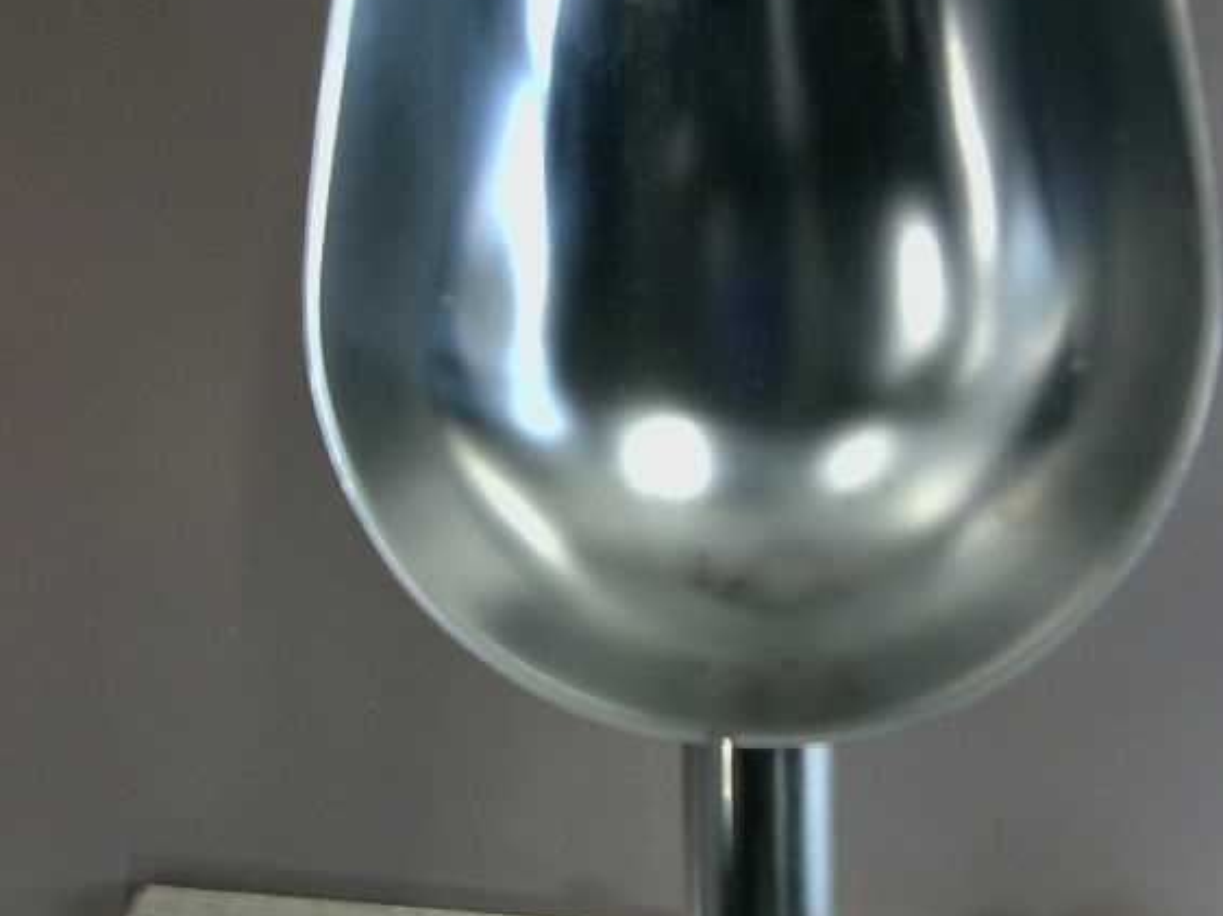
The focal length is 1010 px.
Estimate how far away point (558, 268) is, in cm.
15.3
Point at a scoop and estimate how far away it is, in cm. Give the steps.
Position in the image: (762, 279)
Edge pixels: (331, 452), (1191, 452)
Size in pixels = 1191 - 331 = 860 px
Real size ~ 12.2 cm
Depth = focal length * real size / size in pixels = 1010 * 12.2 / 860 = 14.3 cm
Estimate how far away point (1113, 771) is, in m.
0.408
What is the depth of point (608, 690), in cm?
13.0
